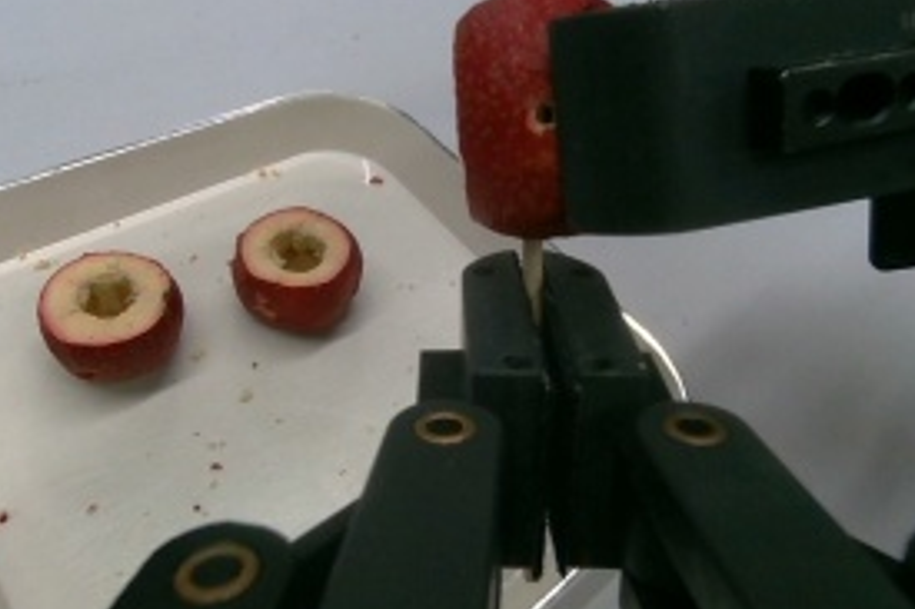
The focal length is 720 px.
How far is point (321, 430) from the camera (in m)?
0.164
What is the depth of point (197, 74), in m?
0.243
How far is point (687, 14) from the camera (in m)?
0.070
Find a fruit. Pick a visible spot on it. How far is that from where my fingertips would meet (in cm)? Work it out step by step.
Where the fingertips would meet: at (514, 321), depth: about 11.4 cm
Fruit: at (111, 297), depth: about 16.2 cm
Ahead = object depth - fingertip depth = 16.2 - 11.4 = 4.8 cm
Right of the fingertips: about -8.6 cm
Down from the fingertips: about -0.2 cm
Straight-line distance = sqrt(ahead^2 + right^2 + down^2) = sqrt(4.8^2 + (-8.6)^2 + (-0.2)^2) = 9.9 cm
